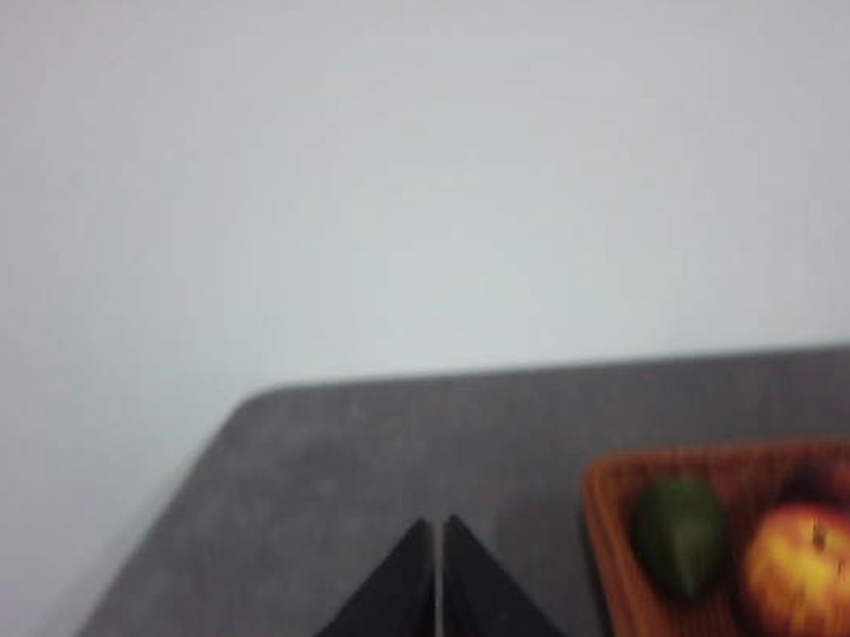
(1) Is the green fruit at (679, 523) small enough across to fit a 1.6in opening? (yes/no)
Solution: no
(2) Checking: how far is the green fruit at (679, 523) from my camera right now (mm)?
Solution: 415mm
